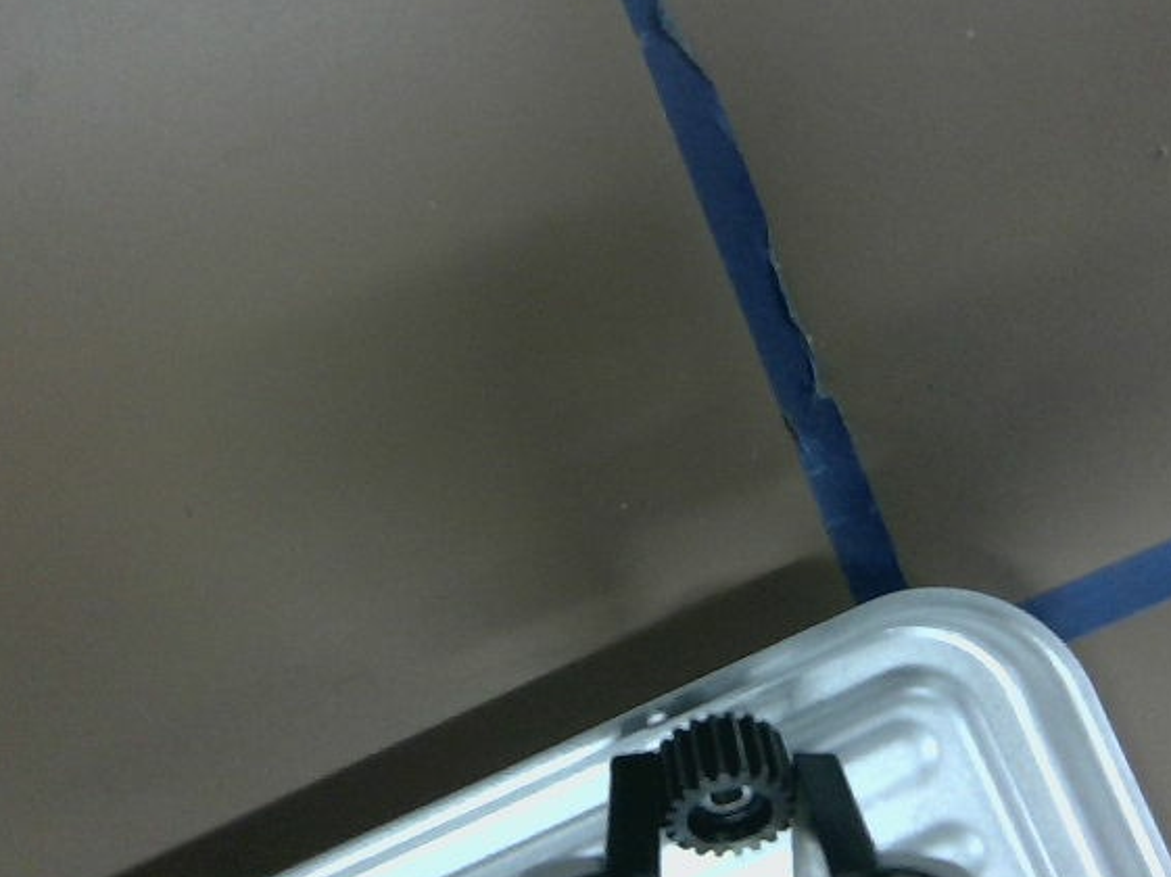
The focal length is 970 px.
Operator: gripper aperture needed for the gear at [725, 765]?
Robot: Roughly 0.019 m.
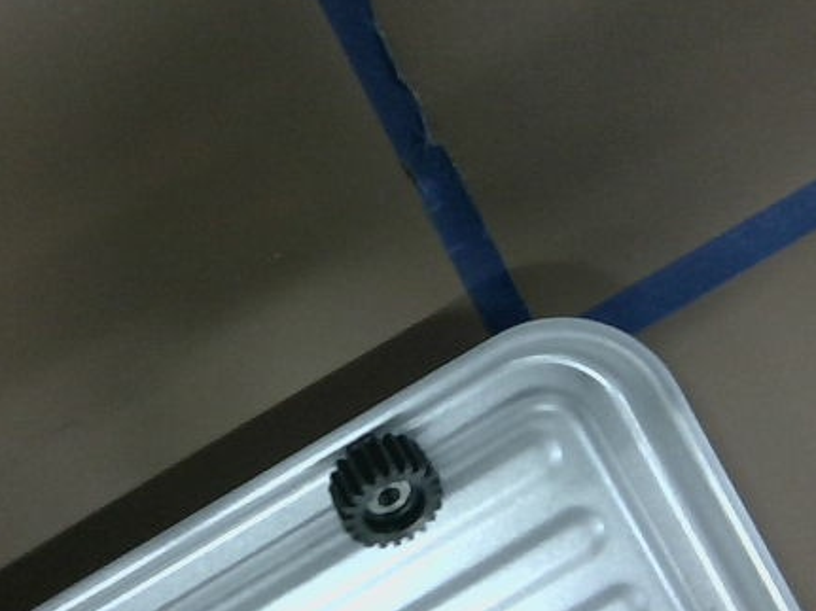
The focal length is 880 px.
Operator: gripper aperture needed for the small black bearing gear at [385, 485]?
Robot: Roughly 0.021 m.
